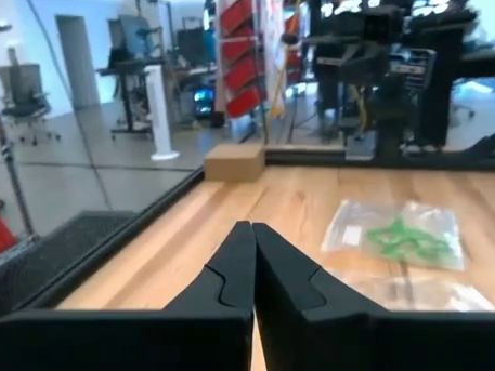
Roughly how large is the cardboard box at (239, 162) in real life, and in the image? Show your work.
Actual span ≈ 12.4 cm
Opposite edges: (205, 162), (264, 162)
Span in pixels = 264 − 205 = 59 px
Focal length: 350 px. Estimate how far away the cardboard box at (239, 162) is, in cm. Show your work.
Distance = focal length × actual span / span in pixels = 350 × 12.4 / 59 = 73.6 cm
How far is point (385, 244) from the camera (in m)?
0.439
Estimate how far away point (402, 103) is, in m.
0.652
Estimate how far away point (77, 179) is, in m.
3.274
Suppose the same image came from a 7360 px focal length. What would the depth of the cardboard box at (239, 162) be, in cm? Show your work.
Distance = focal length × actual span / span in pixels = 7360 × 12.4 / 59 = 1546.8 cm
